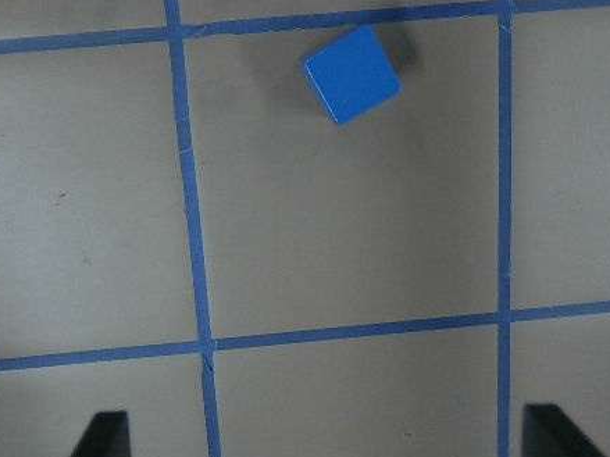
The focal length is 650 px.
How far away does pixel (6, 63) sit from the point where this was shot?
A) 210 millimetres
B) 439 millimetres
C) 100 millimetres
B) 439 millimetres
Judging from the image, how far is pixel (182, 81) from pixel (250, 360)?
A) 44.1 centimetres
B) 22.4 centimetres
B) 22.4 centimetres
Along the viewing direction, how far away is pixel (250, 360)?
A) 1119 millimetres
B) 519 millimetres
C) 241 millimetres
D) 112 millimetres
B) 519 millimetres
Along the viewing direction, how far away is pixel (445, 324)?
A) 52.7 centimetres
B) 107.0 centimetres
A) 52.7 centimetres
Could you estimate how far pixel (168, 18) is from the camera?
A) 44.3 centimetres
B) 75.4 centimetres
A) 44.3 centimetres
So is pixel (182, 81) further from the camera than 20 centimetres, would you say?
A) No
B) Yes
B) Yes
